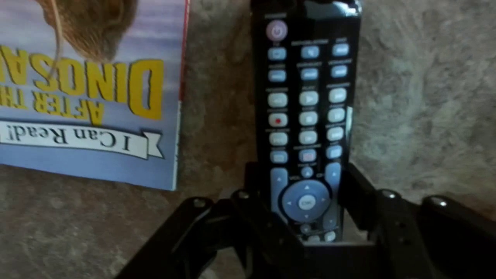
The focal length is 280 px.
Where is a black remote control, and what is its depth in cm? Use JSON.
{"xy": [305, 30], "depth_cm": 11.7}
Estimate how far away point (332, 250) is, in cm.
9.3
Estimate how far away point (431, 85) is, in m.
0.150
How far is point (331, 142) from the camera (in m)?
0.135
